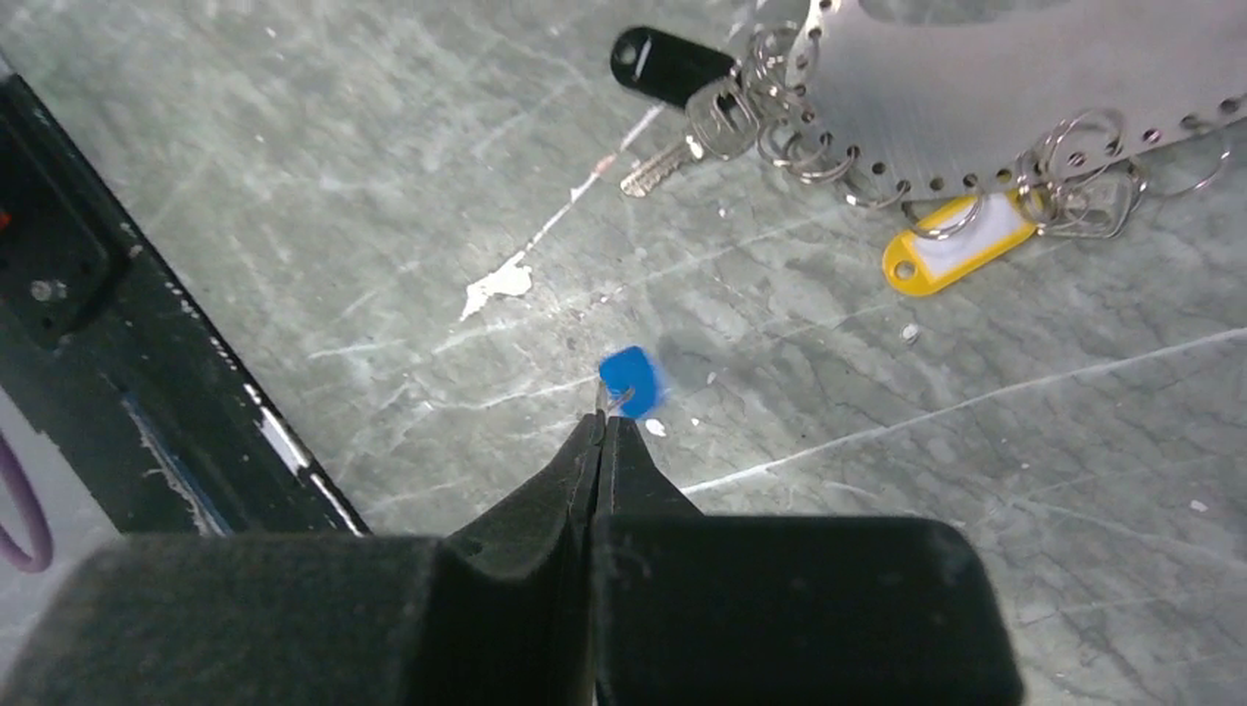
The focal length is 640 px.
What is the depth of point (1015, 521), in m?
0.208
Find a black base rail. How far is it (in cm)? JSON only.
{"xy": [177, 411], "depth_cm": 30.5}
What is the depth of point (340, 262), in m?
0.272
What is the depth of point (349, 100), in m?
0.263
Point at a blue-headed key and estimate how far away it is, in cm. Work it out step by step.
Pixel: (631, 380)
Edge pixels: (625, 348), (637, 419)
Size in the image = √((637 − 625)² + (419 − 348)²) = 72 px
Actual size ≈ 2.6 cm
Distance from the camera = focal length × actual size ÷ size in the image = 640 × 2.6 ÷ 72 = 23.1 cm
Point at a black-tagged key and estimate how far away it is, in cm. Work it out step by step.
Pixel: (669, 66)
Edge pixels: (658, 100), (680, 36)
Size in the image = √((680 − 658)² + (100 − 36)²) = 68 px
Actual size ≈ 2.2 cm
Distance from the camera = focal length × actual size ÷ size in the image = 640 × 2.2 ÷ 68 = 20.7 cm
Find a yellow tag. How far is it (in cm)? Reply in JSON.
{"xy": [952, 244], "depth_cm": 20.1}
